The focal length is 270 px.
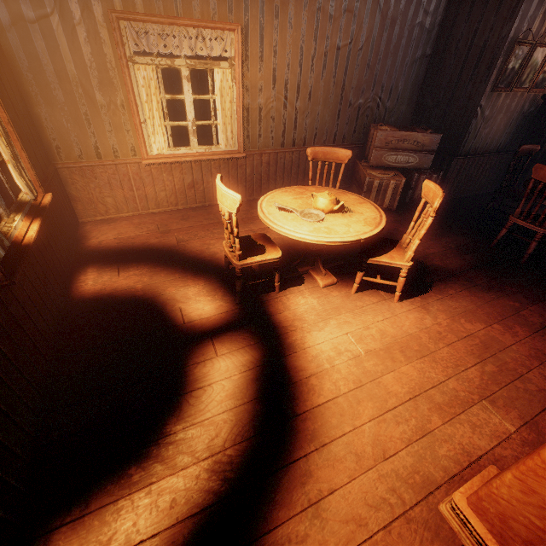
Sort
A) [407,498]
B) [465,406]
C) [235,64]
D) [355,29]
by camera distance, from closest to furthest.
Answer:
[407,498]
[465,406]
[235,64]
[355,29]

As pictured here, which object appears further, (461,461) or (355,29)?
(355,29)

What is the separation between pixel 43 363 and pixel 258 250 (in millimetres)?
2002

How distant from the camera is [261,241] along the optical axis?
2.97 m

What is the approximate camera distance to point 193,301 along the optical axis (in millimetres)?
2926

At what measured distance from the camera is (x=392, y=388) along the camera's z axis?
7.32 feet

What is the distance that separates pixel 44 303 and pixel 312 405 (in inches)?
95.8

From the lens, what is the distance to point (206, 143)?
5.56 m

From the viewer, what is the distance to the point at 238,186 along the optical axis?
493 cm

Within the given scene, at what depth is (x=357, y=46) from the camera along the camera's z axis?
4465 millimetres

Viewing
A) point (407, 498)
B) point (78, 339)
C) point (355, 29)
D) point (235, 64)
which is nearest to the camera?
point (407, 498)

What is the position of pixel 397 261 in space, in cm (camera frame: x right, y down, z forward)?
(126, -12, 277)

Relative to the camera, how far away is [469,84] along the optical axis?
4648mm

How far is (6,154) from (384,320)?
3789 mm

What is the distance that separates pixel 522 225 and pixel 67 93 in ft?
20.0

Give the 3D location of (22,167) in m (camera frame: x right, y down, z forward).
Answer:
(-2.37, -1.00, 2.58)

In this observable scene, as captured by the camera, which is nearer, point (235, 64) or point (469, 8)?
point (235, 64)

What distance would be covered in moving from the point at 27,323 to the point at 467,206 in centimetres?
680

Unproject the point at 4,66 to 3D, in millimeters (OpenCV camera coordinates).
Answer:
(-2837, -2188, 2887)

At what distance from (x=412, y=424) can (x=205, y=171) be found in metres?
4.34

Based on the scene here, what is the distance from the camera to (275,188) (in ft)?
17.3

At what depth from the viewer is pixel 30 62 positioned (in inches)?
121

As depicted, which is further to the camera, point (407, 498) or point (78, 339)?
point (78, 339)
